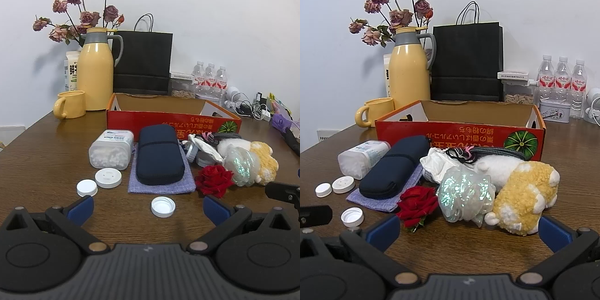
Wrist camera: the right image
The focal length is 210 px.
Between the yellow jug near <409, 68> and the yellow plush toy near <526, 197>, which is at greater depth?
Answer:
yellow jug
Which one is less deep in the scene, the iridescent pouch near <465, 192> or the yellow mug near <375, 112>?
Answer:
iridescent pouch
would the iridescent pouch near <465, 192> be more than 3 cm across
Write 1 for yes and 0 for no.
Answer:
1
